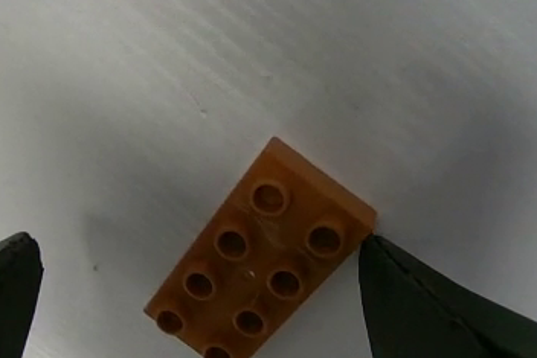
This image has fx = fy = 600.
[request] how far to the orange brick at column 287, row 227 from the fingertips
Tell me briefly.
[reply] Looks like 0.023 meters.
